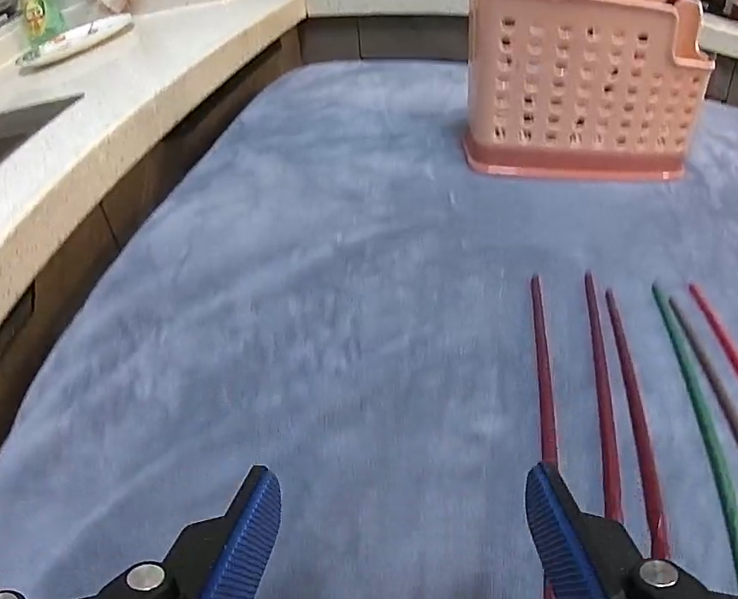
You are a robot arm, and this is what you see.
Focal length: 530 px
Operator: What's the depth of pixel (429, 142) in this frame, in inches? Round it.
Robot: 17 inches
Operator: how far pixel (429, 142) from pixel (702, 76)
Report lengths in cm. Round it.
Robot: 23 centimeters
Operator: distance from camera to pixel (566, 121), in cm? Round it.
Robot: 35 centimeters
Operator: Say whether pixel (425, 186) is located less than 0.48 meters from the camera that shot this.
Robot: Yes
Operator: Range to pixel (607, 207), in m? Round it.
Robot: 0.35 meters
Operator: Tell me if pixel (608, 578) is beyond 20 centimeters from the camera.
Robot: No
